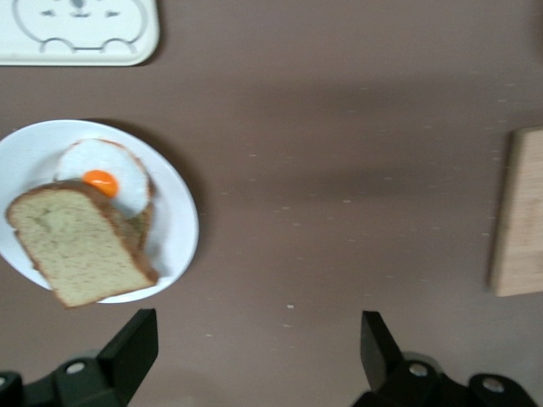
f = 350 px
Q: Figure out whether the bear-printed tray @ [141, 44] lies left or right of the hand.
A: left
Q: In order to align with the plate @ [180, 232], should the arm translate left or right?
A: left
Q: tcp to the bear-printed tray @ [141, 44] along the approach axis, how far
Give it in centimeters. A rough figure will do.
A: 19
Q: Question for the scene: gripper goes 45 centimetres ahead in its facing direction — is the plate @ [180, 232] still beyond it? Write 1 for yes and 0 for no.
A: 0
Q: In the end effector frame, what up/down move lines me up with the bear-printed tray @ [141, 44], in centimeters? A rough figure will do. Use signs: + is up.
A: 18
